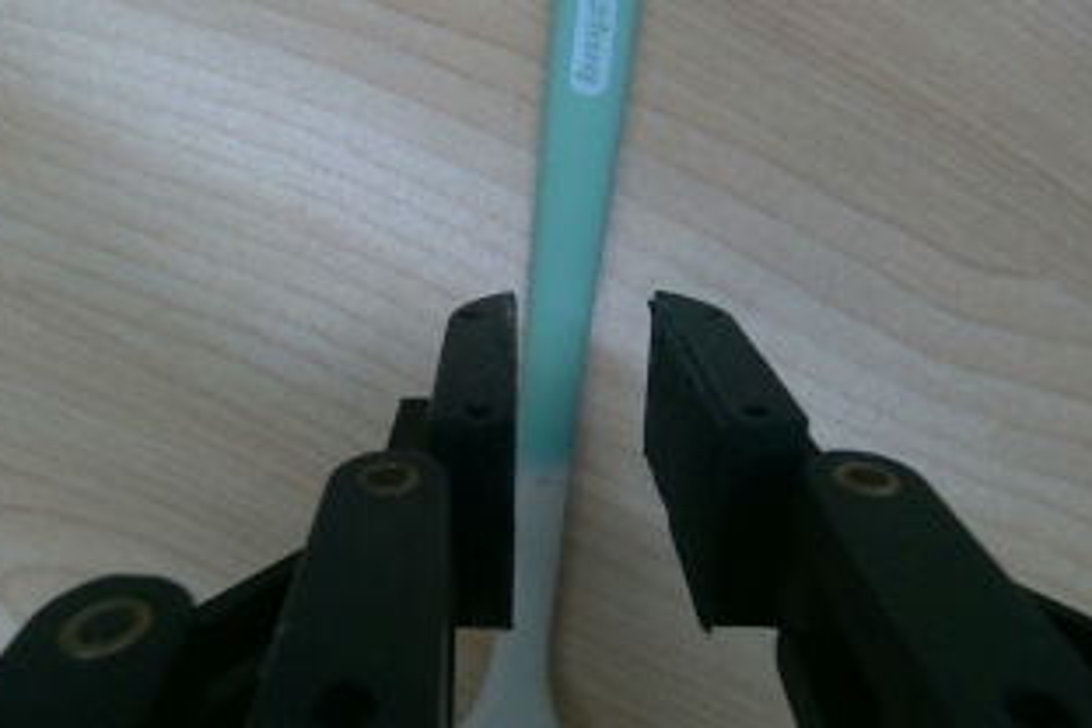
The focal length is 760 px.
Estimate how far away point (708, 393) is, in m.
0.079
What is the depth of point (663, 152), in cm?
14.1
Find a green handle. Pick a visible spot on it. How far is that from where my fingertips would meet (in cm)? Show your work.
Where the fingertips would meet: pixel (580, 351), depth ≈ 11.2 cm
Green handle: pixel (596, 8), depth ≈ 13.9 cm
Ahead = object depth − fingertip depth = 13.9 − 11.2 = 2.7 cm
Right of the fingertips ≈ 0.5 cm
Down from the fingertips ≈ -6.1 cm
Distance = √(ahead² + right² + down²) = √(2.7² + 0.5² + (-6.1)²) = 6.7 cm
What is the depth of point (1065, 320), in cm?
14.0
